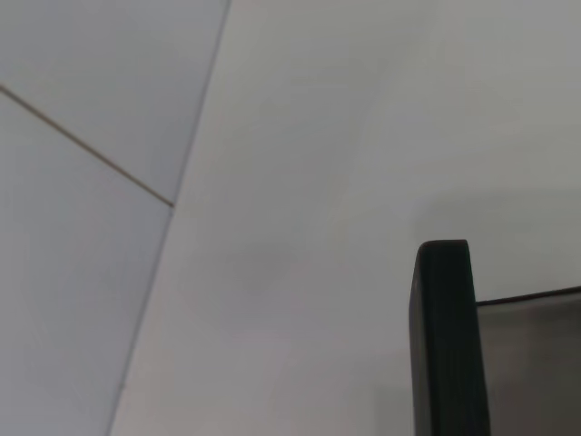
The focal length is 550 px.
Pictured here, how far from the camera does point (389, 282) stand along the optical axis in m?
0.297

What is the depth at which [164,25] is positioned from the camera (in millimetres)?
447

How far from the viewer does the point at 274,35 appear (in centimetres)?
46.8

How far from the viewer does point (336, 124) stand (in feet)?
1.237

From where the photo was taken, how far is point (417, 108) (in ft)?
1.129

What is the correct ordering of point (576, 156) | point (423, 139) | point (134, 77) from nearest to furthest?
point (576, 156)
point (423, 139)
point (134, 77)

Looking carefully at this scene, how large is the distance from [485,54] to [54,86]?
0.269 metres

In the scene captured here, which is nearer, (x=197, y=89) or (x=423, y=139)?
(x=423, y=139)

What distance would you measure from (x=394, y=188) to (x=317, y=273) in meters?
0.068

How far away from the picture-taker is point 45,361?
1.087 ft

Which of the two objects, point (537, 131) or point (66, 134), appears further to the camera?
point (66, 134)

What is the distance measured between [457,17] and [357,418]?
0.842 ft

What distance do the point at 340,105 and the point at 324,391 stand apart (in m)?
0.194

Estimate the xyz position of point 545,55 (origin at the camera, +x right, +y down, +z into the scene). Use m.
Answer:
(0.145, -0.092, 0.311)

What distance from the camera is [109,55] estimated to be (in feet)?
1.301

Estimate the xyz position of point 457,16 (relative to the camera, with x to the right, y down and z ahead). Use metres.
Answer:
(0.112, -0.132, 0.361)

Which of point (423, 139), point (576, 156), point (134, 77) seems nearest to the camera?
point (576, 156)

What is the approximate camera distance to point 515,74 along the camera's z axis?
0.316 metres

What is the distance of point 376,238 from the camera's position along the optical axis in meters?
0.316

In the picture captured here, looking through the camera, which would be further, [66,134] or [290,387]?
[66,134]

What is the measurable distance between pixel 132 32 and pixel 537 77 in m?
0.282

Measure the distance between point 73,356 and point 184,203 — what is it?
13.9 cm

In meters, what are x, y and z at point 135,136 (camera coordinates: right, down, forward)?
(-0.109, -0.062, 0.408)
